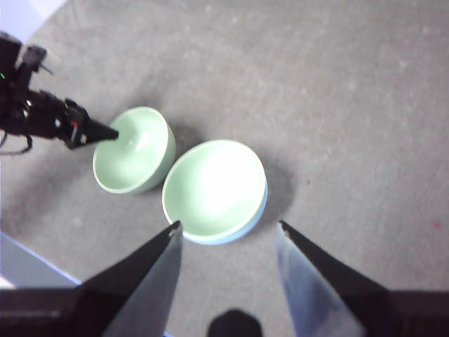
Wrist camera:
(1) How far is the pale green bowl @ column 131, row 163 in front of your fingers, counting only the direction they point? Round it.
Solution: 14 inches
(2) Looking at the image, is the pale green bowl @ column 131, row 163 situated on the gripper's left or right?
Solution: left
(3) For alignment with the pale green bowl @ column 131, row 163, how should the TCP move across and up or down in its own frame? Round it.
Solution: left 6 inches and down 4 inches
